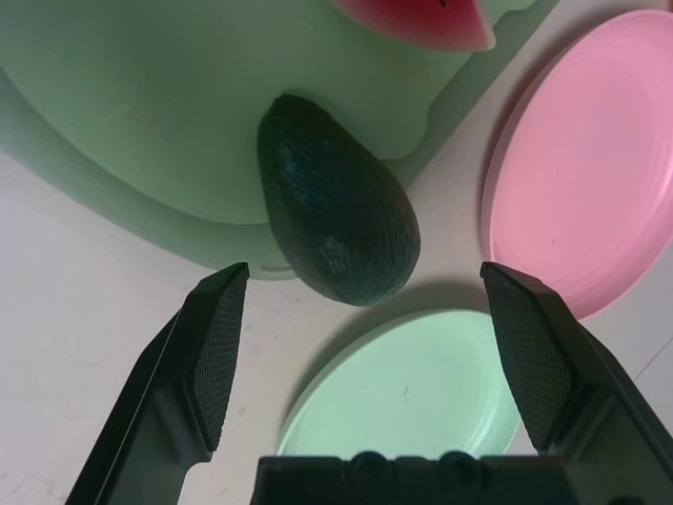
1. Less than 30 cm from the camera: is that where the surface at (x=29, y=325) is?
Yes
2. Less than 8 cm from the camera: is that where the surface at (x=253, y=288) is?
No
3. Less than 40 cm from the camera: is that where the surface at (x=607, y=289) is?
Yes
4. Less than 5 cm from the camera: is that where the surface at (x=651, y=484) is?
No
